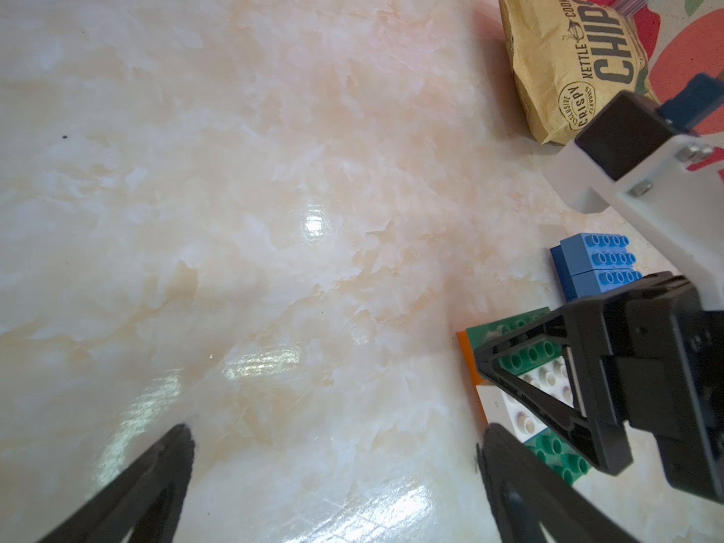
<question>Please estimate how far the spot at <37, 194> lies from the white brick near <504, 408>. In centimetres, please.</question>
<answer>Around 27.7 cm</answer>
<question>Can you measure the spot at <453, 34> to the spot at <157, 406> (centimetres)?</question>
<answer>Around 43.6 cm</answer>
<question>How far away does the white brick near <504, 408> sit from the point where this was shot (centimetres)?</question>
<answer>Around 18.9 cm</answer>
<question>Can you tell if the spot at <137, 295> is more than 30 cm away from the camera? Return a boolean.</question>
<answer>False</answer>
